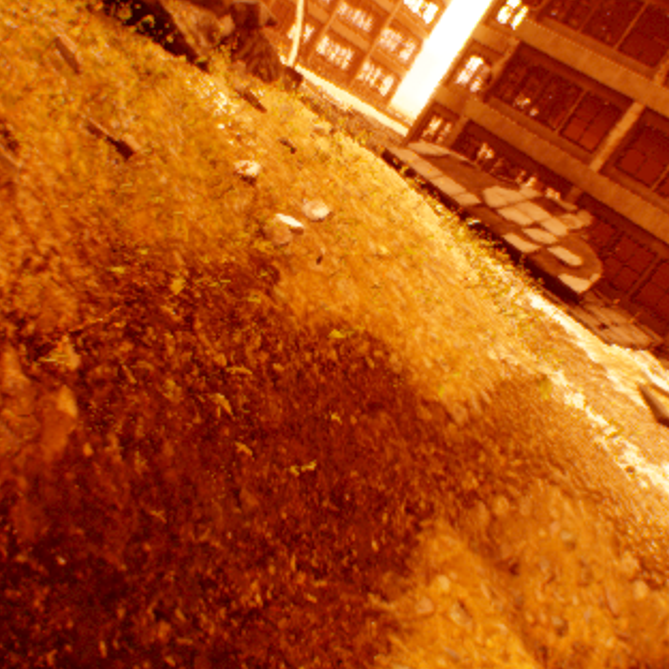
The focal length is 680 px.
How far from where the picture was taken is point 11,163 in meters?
4.91

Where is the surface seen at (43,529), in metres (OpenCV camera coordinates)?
(-1.83, 1.21, 4.39)

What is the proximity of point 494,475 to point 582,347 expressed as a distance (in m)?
6.98

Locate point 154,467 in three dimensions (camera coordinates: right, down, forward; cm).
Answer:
(-140, 101, 541)

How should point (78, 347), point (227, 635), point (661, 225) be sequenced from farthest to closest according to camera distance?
point (661, 225) → point (227, 635) → point (78, 347)

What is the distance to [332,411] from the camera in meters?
7.37

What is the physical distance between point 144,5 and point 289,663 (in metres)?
6.77

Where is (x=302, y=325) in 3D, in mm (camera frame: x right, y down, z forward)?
(-342, -115, 7356)

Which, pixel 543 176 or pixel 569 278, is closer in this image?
pixel 569 278

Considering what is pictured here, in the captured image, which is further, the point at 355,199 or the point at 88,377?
the point at 355,199

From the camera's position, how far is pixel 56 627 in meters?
4.23

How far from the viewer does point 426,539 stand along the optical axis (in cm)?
764

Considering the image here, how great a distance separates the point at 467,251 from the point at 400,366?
761 centimetres

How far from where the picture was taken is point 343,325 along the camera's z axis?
7887mm

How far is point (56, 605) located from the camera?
14.0ft

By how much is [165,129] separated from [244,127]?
80.9 inches

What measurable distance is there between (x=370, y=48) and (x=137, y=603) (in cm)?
4773

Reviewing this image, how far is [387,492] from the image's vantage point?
25.0 feet

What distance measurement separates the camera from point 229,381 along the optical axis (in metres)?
6.34

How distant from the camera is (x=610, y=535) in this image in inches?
354

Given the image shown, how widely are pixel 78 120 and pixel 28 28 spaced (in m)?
0.83

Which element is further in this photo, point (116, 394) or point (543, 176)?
point (543, 176)

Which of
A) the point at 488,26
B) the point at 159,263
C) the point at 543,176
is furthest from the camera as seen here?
the point at 488,26
